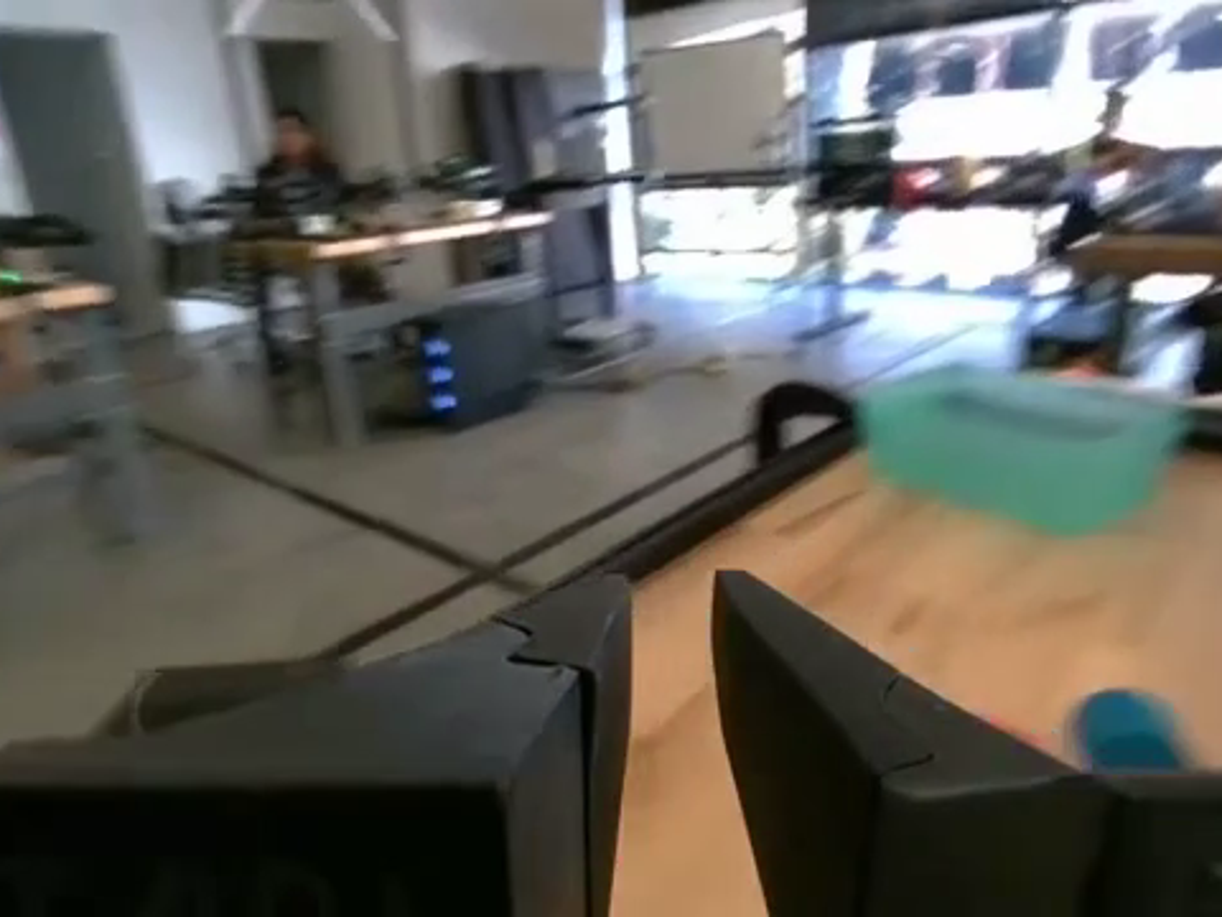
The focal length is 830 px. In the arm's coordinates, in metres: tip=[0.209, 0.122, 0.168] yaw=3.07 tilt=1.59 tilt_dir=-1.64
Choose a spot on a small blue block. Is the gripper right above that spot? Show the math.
Small blue block: pixel (1129, 739)
Going straight down, the gripper lands: below the image
Gap right in the image ≈ 0.189 m
Gap up in the image ≈ 0.172 m
Image right, in the arm's axes = (cos(yaw), sin(yaw)) = (cos(3.07), sin(3.07)) = (-0.997, 0.072)
Image up, in the arm's axes = (-sin(yaw), cos(yaw)) = (-0.072, -0.997)
Move = gap right × image right + gap up × image up = 0.189 × (-0.997, 0.072) + 0.172 × (-0.072, -0.997) = (-0.201, -0.158) m
Goal = tip + move = (0.209, 0.122) + (-0.201, -0.158) = (0.008, -0.036) m
Length of the move = √((-0.201)² + (-0.158)²) = 0.256 m
Lined up (within 0.02 m)? 0.256 ≥ 0.02, so no
